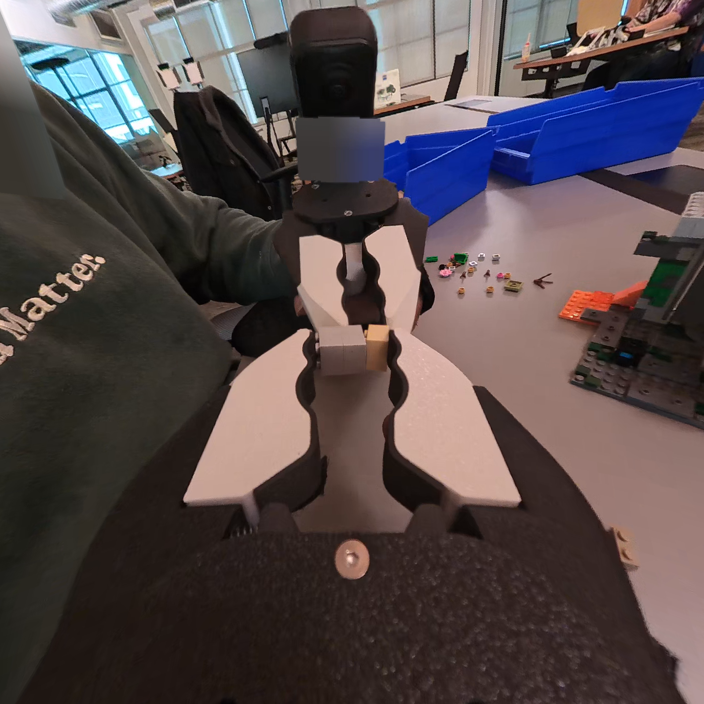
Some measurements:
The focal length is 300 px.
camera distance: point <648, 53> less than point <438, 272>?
No
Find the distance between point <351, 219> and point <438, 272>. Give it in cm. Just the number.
23.4
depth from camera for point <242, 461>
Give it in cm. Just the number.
7.0
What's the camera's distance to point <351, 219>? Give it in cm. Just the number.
19.2
